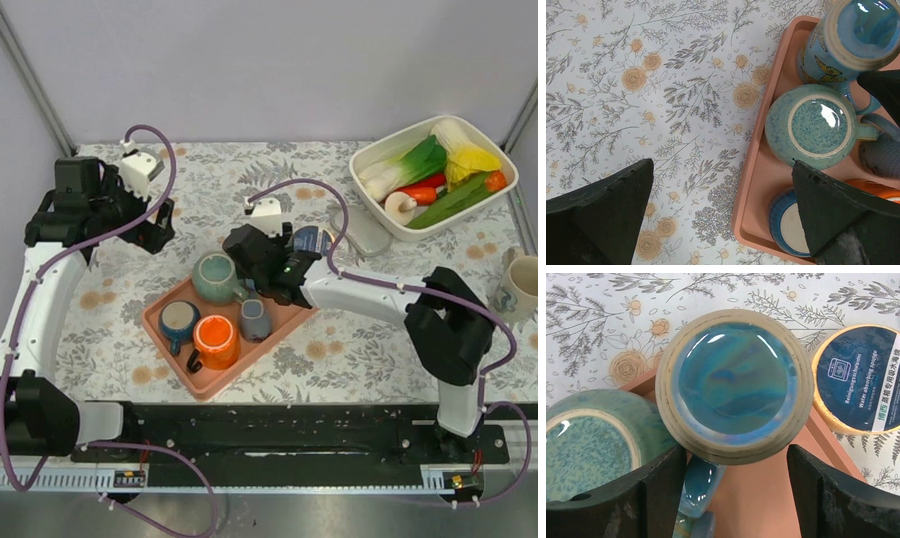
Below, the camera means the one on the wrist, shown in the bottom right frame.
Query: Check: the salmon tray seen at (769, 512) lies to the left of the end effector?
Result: nope
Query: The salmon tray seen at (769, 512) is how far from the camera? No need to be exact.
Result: The estimated depth of the salmon tray seen at (769, 512) from the camera is 0.24 metres.
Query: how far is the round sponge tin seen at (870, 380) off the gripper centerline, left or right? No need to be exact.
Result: I need to move sideways to line up with the round sponge tin seen at (870, 380), and the move is 0.12 metres right.
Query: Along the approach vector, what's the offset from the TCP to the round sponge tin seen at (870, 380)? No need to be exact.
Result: The gripper's remaining advance to be level with the round sponge tin seen at (870, 380) is 0.09 metres.
